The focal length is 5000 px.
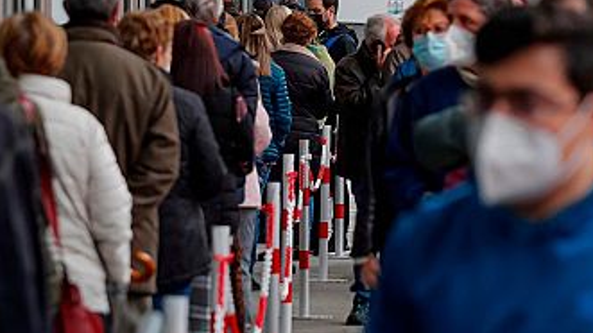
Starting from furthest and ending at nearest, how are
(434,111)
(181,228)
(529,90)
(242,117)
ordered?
(242,117) > (181,228) > (434,111) > (529,90)

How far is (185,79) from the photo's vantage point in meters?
23.0

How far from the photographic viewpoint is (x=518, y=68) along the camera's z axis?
818 cm

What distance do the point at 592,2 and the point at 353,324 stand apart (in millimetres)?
21265

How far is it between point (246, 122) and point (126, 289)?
816 cm

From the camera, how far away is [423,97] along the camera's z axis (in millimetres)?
17088

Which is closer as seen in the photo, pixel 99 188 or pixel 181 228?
pixel 99 188

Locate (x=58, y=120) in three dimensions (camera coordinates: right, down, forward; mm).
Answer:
(-729, -140, 15321)

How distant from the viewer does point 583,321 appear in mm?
8013

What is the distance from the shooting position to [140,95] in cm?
1818

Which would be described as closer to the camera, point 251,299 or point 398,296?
point 398,296

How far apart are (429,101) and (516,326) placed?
906 centimetres

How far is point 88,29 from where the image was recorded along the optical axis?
18.3m

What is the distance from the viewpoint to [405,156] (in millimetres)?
17426

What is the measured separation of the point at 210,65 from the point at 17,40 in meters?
7.52

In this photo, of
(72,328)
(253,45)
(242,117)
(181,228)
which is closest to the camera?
(72,328)

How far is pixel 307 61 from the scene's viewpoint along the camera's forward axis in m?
31.9

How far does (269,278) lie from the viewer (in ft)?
80.7

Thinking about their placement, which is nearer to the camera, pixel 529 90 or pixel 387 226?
pixel 529 90

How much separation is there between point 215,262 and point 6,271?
30.4ft

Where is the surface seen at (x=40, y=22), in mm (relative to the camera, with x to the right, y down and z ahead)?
(-800, -450, 15639)

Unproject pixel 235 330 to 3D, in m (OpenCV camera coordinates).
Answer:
(-0.32, 0.86, 26.19)

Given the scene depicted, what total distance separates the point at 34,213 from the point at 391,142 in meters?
7.11
